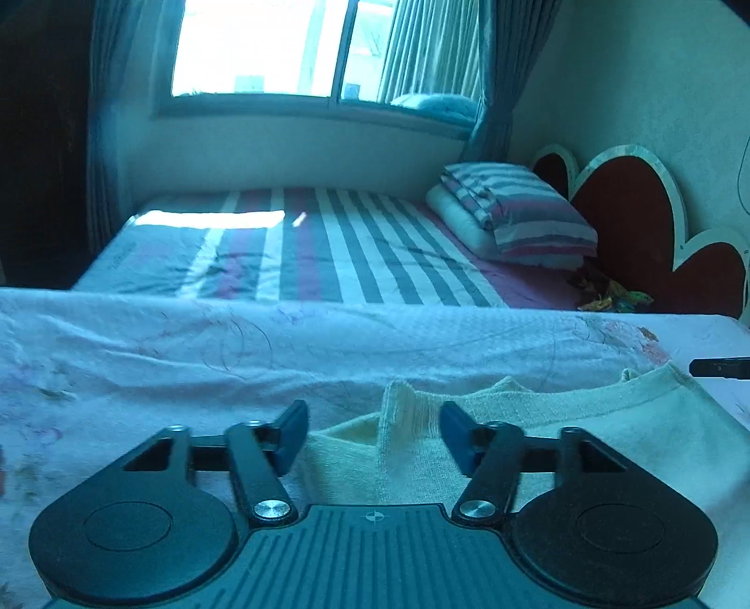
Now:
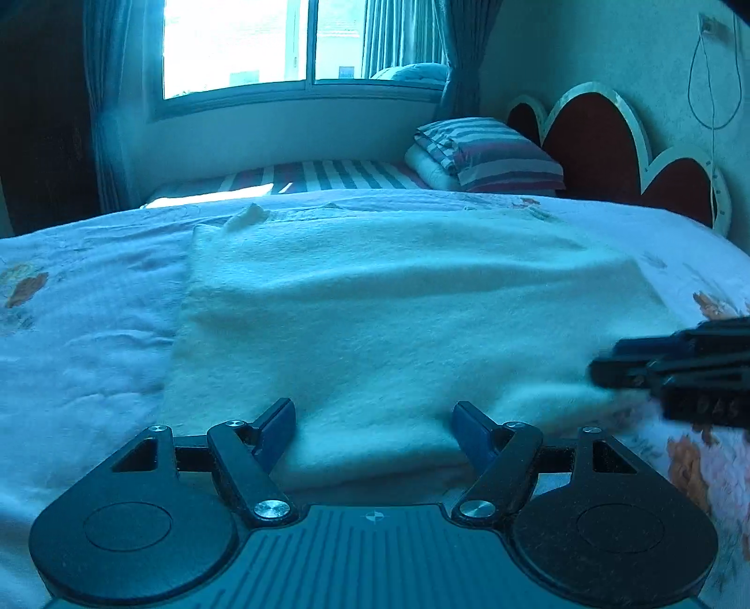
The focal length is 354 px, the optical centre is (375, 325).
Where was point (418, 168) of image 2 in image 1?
[444, 214]
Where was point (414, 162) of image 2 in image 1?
[439, 205]
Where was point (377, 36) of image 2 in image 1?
[399, 57]
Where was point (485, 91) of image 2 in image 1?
[516, 135]
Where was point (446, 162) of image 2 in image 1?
[481, 214]
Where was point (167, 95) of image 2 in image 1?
[175, 92]
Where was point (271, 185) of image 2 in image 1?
[281, 214]
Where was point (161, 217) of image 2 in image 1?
[188, 334]
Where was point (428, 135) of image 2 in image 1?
[457, 178]
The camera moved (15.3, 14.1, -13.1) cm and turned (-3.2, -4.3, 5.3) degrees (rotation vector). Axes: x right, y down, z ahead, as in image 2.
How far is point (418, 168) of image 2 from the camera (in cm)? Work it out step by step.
In image 1: (444, 214)
Lens distortion: too large to triangulate
Depth ≈ 153.3 cm
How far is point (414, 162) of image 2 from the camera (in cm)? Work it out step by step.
In image 1: (439, 205)
Lens distortion: too large to triangulate
Depth ≈ 158.7 cm
